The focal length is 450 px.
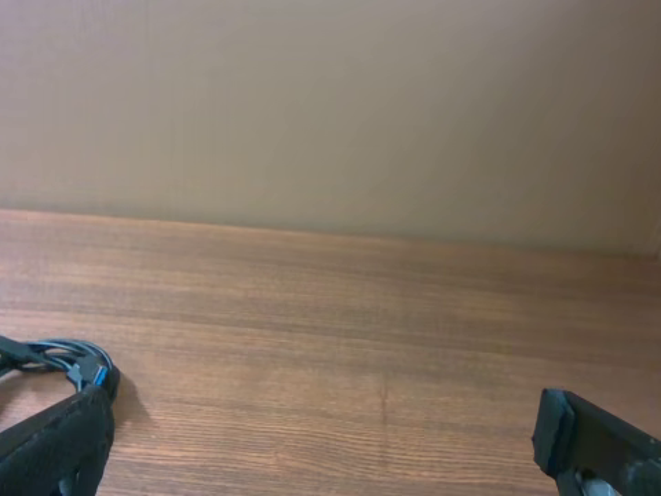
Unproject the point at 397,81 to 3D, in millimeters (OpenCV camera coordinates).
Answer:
(84, -208, 559)

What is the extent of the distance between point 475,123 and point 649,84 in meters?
0.220

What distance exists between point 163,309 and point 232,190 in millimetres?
232

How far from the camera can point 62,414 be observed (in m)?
0.078

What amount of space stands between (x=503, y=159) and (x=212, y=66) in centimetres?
39.7

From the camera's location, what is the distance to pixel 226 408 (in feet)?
1.091

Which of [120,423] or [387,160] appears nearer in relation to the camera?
[120,423]

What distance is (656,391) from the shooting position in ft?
1.266

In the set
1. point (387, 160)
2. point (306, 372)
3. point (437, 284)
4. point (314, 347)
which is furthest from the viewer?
point (387, 160)

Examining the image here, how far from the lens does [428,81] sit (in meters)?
0.558

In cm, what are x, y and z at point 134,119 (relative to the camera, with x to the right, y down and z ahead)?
(-25.6, -16.8, 58.0)

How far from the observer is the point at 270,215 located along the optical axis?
25.12 inches

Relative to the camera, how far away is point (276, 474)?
0.940 feet

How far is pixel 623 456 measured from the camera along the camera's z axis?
70 millimetres

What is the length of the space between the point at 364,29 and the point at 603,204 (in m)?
0.413

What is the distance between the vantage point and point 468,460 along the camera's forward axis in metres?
0.308

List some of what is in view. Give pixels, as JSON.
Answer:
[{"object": "cables", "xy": [26, 386]}]

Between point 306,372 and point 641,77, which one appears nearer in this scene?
point 306,372
